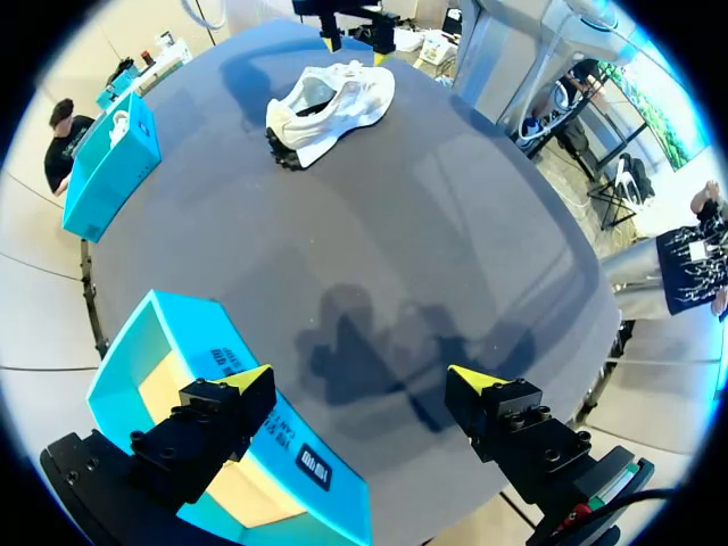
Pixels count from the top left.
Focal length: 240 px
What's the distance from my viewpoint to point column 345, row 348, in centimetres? about 31.3 centimetres
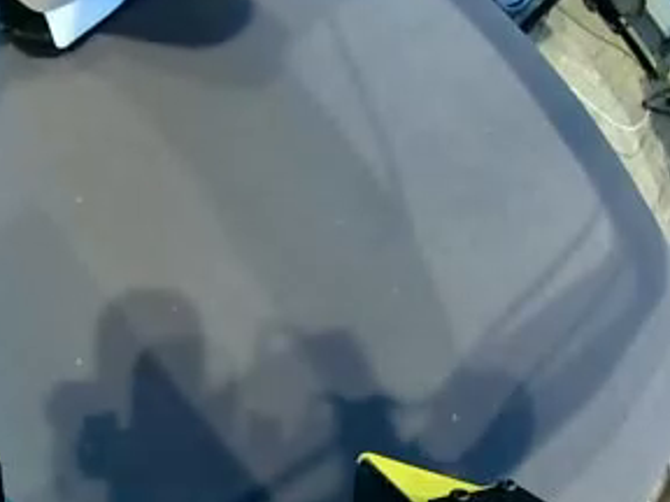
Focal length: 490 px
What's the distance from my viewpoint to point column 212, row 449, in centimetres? about 29.5 centimetres
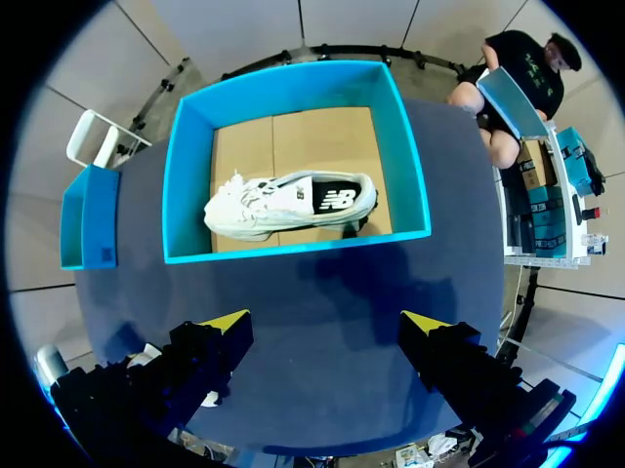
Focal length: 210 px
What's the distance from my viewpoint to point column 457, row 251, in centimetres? about 37.4 centimetres
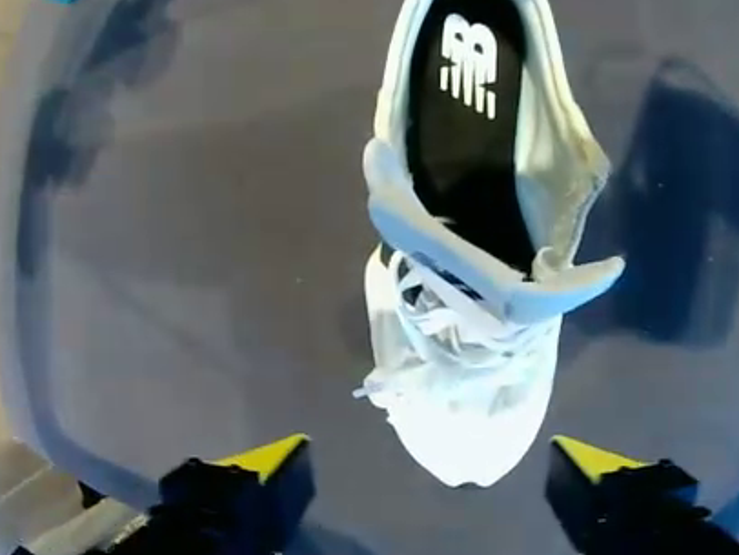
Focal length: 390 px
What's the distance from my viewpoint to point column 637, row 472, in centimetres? about 6.3 centimetres
